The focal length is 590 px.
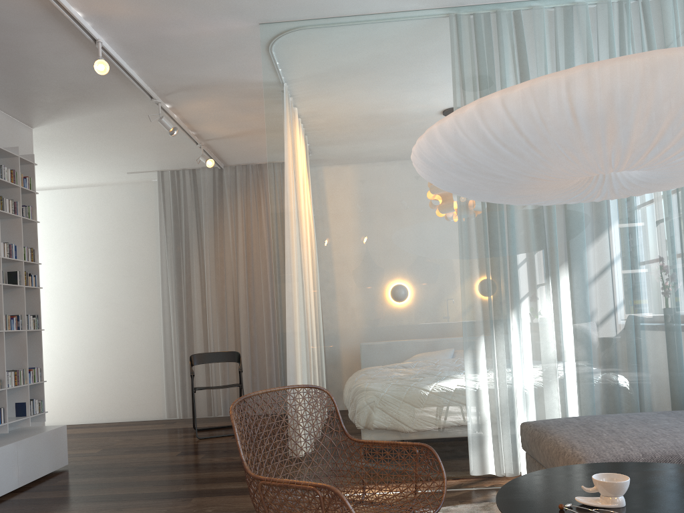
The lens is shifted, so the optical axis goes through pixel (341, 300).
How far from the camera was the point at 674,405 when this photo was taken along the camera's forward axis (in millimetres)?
3308

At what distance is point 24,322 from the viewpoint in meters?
4.35

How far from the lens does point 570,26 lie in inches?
134

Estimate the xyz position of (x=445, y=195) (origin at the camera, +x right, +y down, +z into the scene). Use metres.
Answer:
(0.60, -0.61, 3.41)

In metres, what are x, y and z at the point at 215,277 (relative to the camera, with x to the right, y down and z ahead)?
(-1.38, -0.26, 6.45)

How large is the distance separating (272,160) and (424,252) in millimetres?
1038

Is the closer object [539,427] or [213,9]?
[539,427]

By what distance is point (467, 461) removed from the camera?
11.0 feet

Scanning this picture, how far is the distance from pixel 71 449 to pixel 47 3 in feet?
12.3

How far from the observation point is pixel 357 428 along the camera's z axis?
3396 mm

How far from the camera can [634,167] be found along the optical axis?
198cm

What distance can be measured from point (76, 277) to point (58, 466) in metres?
3.05

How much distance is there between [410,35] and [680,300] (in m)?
2.17

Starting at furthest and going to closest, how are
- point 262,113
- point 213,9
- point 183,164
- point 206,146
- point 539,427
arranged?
point 183,164
point 206,146
point 262,113
point 213,9
point 539,427

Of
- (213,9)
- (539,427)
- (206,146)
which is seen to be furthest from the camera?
(206,146)

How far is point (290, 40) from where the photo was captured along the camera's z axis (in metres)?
3.49

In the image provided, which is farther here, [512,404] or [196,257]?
[196,257]

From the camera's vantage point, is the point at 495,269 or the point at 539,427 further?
the point at 495,269

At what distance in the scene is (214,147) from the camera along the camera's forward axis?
582 centimetres

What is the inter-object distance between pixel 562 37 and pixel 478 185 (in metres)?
1.78

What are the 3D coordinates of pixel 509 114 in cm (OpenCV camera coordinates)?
(50, -55, 175)

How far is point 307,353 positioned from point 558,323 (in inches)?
56.7

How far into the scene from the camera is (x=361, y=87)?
346cm
